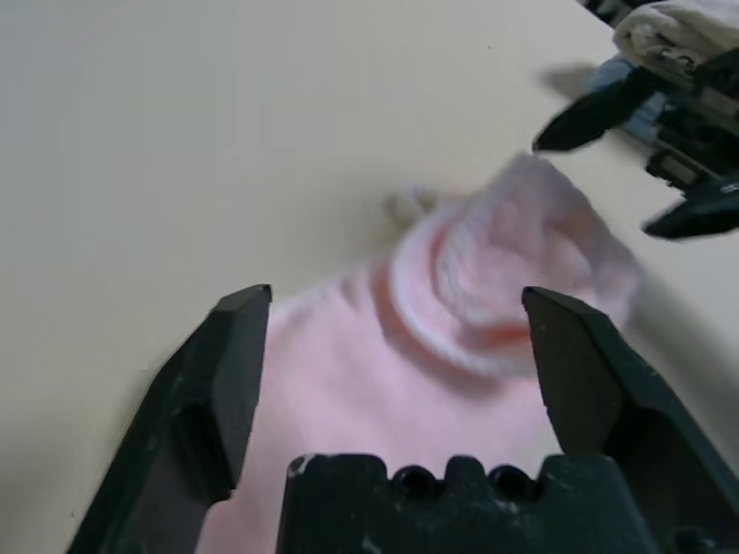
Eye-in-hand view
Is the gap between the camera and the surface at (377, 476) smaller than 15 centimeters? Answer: Yes
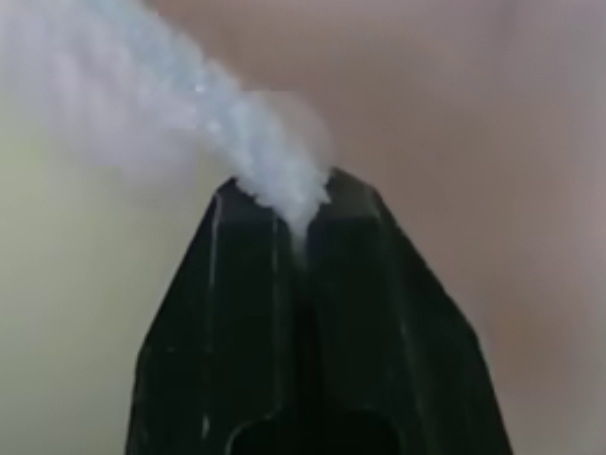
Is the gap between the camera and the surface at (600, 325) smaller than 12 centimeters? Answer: No
